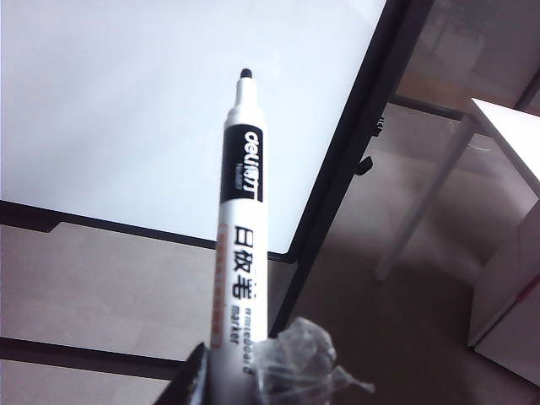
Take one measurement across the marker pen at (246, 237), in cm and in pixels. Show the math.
True size ~ 1.4 cm
Endpoints: (218, 236), (266, 238)
Apparent size = sqrt((266 - 218)**2 + (238 - 236)**2) = 48 px
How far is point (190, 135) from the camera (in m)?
0.443
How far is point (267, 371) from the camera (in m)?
0.083
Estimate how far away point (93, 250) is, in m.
1.376
